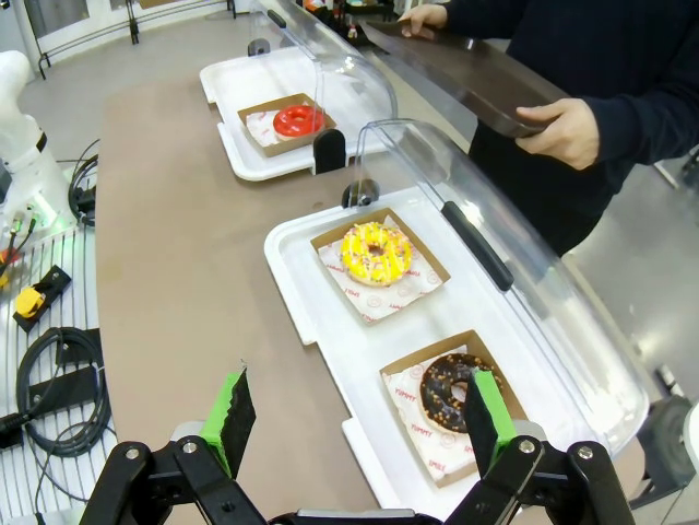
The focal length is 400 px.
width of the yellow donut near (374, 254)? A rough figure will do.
~91 millimeters
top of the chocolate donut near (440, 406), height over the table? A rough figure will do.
~32 millimeters
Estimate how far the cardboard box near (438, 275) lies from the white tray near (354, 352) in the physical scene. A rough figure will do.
~153 millimeters
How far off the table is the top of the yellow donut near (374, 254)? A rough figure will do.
~35 millimeters
